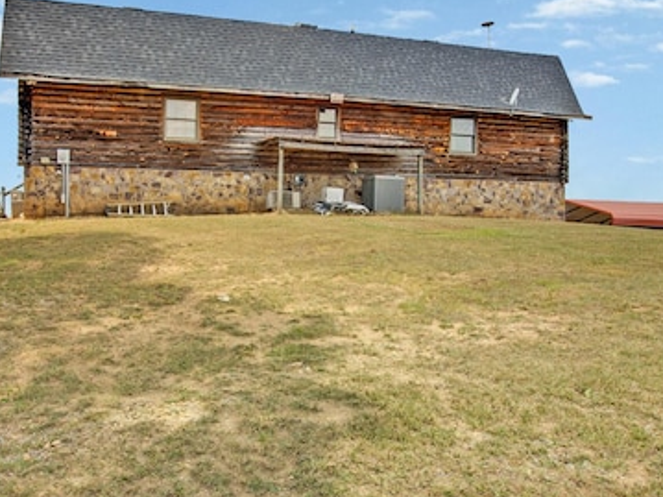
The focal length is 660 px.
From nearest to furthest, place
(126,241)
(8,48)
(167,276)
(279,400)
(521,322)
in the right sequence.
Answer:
(279,400) → (521,322) → (167,276) → (126,241) → (8,48)

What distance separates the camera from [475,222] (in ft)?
76.1

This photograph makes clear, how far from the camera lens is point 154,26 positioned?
26450mm

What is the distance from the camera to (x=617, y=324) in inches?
372

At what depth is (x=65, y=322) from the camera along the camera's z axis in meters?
9.48

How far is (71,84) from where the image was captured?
22925 mm

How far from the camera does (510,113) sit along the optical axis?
29969 mm

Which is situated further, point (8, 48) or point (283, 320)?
point (8, 48)

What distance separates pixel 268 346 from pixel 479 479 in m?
3.74

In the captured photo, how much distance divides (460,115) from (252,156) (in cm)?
978

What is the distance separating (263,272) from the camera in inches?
498

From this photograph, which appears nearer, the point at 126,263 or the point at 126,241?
the point at 126,263

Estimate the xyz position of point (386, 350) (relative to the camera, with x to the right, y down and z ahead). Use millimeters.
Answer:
(667, 1249, 8307)

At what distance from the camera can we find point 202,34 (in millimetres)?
27137

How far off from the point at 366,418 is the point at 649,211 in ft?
105

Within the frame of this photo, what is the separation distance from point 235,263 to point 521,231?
9816 millimetres

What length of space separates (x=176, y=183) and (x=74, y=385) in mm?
17994

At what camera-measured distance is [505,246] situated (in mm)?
16229

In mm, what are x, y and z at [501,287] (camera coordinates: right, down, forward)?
(2882, 654, 11678)

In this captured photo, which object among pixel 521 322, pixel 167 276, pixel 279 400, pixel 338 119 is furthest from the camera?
pixel 338 119

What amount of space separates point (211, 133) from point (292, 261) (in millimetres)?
12855

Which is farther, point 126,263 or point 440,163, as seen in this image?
point 440,163

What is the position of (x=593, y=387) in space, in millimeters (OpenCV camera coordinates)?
(2687, 1424, 7146)
